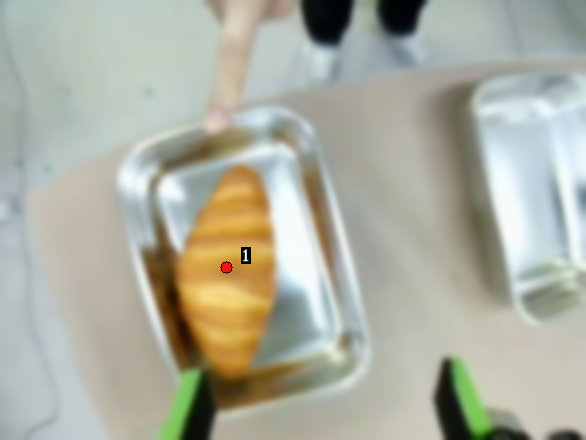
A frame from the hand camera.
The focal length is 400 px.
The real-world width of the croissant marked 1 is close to 7cm.
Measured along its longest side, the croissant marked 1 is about 15cm.
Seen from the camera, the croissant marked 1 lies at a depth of 25cm.
